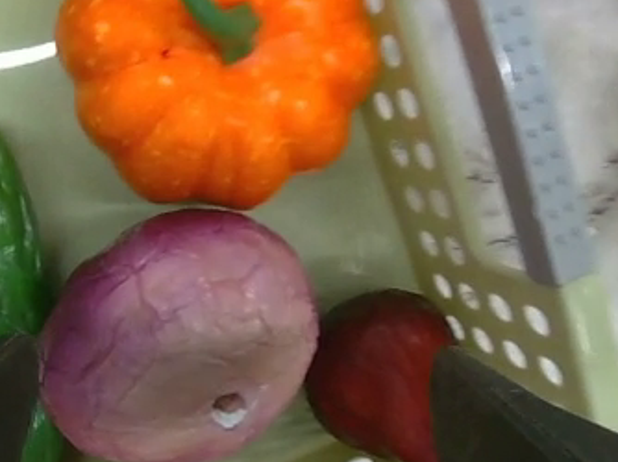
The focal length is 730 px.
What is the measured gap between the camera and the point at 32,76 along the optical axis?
0.205 meters

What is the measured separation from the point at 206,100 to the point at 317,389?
0.092 meters

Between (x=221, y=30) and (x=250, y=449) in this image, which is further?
(x=250, y=449)

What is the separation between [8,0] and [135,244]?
8.6 centimetres

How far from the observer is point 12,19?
202 millimetres

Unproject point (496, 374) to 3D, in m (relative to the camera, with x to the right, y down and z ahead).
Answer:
(0.031, 0.024, 0.122)

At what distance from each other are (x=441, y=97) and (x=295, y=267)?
5.6cm

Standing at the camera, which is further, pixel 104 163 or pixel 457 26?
pixel 104 163

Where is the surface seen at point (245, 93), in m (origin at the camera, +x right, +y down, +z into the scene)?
(-0.015, -0.032, 0.172)

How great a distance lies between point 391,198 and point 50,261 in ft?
0.357

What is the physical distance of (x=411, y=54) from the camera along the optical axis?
187 millimetres

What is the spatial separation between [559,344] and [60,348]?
12.1 cm

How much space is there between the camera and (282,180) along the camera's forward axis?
18.4cm

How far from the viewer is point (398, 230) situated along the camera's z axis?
0.796ft

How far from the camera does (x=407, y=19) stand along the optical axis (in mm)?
183

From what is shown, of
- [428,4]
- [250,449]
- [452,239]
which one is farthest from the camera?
[250,449]

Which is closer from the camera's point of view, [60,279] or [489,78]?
[489,78]

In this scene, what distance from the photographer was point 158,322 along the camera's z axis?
16.3 centimetres

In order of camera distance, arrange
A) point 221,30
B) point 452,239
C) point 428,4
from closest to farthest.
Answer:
1. point 221,30
2. point 428,4
3. point 452,239

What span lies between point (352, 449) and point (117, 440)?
0.089m

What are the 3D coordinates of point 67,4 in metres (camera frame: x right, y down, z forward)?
(-0.057, -0.053, 0.169)

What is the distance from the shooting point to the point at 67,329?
16.9 centimetres

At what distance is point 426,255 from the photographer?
231 mm
